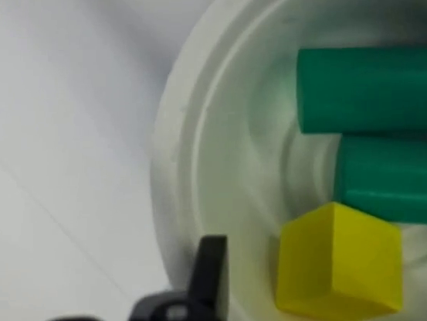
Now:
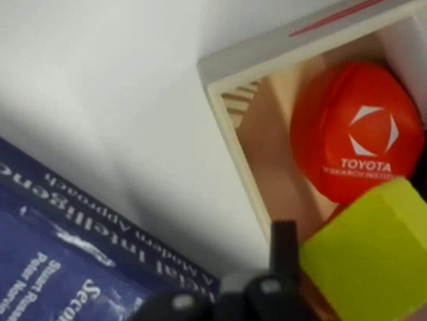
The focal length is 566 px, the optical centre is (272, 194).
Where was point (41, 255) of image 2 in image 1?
out of view
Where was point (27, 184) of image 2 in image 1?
out of view
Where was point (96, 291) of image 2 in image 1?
out of view
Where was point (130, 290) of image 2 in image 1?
out of view
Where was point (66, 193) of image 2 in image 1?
out of view
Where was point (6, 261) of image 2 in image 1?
out of view
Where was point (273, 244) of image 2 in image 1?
on the gripper
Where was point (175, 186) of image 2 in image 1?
out of view
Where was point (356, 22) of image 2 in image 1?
out of view
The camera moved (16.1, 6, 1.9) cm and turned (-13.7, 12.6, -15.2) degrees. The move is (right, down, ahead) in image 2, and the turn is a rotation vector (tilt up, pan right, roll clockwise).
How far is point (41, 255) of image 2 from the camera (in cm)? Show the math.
In image 1: out of view, so can't triangulate
Estimated depth ≈ 21.7 cm
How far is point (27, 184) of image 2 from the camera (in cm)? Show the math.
In image 1: out of view, so can't triangulate
Estimated depth ≈ 22.3 cm
